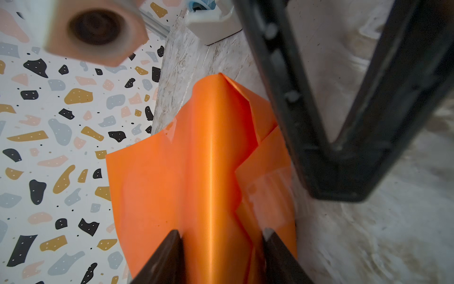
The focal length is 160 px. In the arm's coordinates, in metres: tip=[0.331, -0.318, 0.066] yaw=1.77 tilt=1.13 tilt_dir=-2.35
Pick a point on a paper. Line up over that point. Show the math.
Paper: pixel (270, 186)
Where the gripper would land: (275, 232)
Error right in the image ≈ 0.027 m (as if seen from straight overhead; perspective puts the point's pixel left of the landing spot)
Error up in the image ≈ 0.026 m
Image right, in the arm's axes = (cos(yaw), sin(yaw)) = (cos(1.77), sin(1.77)) = (-0.198, 0.980)
Image up, in the arm's axes = (-sin(yaw), cos(yaw)) = (-0.980, -0.198)
Move = error right * image right + error up * image up = 0.027 * (-0.198, 0.980) + 0.026 * (-0.980, -0.198) = (-0.031, 0.021) m
Target = tip + move = (0.331, -0.318) + (-0.031, 0.021) = (0.300, -0.297) m
Distance to move = sqrt((-0.031)^2 + 0.021^2) = 0.037 m
Lined up before the move (within 0.02 m)? 0.037 >= 0.02, so no
